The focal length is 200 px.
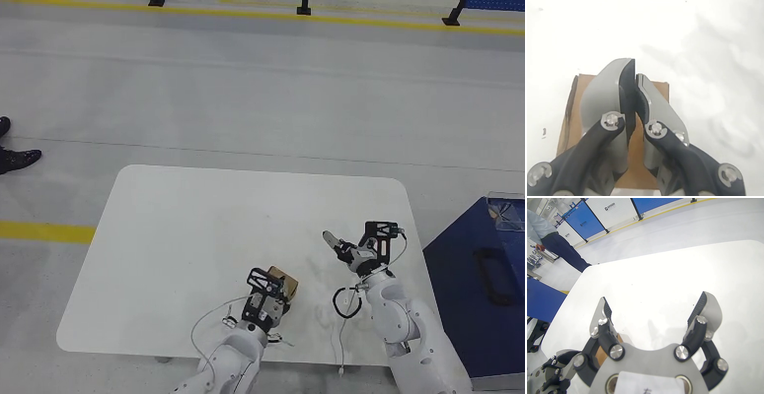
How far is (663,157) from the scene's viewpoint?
0.09 meters

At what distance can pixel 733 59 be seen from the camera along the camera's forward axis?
11.84 inches

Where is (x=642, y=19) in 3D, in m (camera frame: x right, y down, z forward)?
(-0.004, -0.130, 0.316)

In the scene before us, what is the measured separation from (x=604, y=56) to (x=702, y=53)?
148mm

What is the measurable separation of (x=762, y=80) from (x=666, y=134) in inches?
10.38

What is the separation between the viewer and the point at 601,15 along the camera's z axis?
310 mm

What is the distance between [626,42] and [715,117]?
16.4cm

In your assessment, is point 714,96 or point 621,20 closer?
point 714,96

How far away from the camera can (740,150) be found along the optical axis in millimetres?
241

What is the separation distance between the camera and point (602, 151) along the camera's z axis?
82 mm

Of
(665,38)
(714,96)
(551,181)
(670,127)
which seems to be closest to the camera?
(551,181)

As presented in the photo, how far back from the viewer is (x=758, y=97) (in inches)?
10.89

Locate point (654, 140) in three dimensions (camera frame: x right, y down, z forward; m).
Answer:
(0.004, 0.018, 0.086)

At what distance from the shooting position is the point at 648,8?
32.9cm

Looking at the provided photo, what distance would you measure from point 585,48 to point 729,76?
21.3cm

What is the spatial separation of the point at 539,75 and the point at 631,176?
177mm

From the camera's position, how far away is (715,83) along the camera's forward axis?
10.95 inches

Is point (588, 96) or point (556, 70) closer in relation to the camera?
point (588, 96)

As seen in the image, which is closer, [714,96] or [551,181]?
[551,181]

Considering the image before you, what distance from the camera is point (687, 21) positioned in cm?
32.6

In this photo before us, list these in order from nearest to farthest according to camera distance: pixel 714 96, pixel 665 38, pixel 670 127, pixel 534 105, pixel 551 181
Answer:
pixel 551 181
pixel 670 127
pixel 534 105
pixel 714 96
pixel 665 38

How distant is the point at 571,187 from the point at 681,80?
0.742 ft

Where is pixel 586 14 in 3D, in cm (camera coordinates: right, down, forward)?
(-9.7, -13.7, 30.7)
